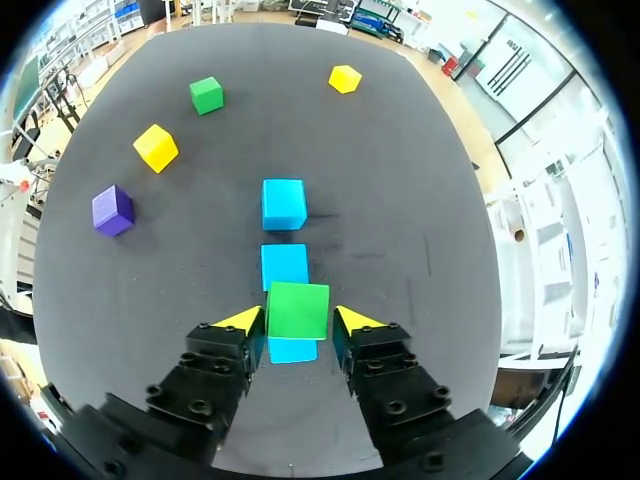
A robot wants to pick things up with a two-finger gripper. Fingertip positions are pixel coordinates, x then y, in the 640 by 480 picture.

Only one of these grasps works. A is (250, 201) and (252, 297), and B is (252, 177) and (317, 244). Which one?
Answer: B

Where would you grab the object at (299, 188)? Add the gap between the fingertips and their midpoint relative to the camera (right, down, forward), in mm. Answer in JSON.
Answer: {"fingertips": [[249, 209], [314, 210]], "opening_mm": 52, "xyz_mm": [-19, -19, 168]}

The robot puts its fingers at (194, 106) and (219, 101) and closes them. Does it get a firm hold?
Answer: No

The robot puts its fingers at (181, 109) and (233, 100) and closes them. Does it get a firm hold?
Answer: Yes

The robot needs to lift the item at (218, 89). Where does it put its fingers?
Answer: [[185, 109], [227, 92]]

